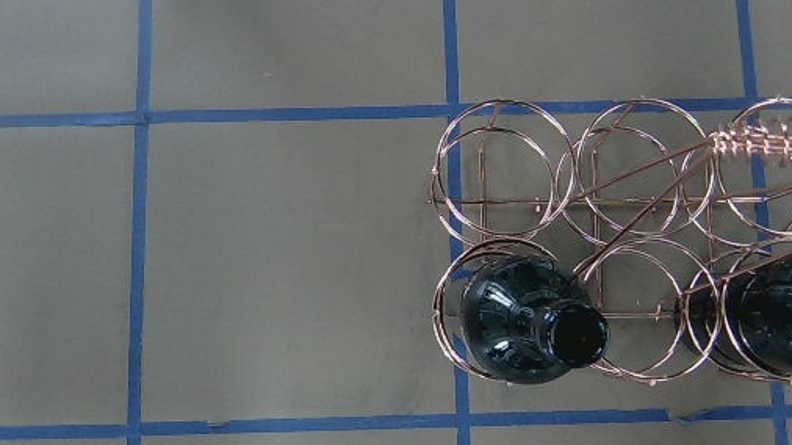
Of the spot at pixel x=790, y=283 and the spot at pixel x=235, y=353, the spot at pixel x=790, y=283 is higher.
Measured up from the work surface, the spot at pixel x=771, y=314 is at 146 millimetres.
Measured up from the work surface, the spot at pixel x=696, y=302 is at 49 millimetres.
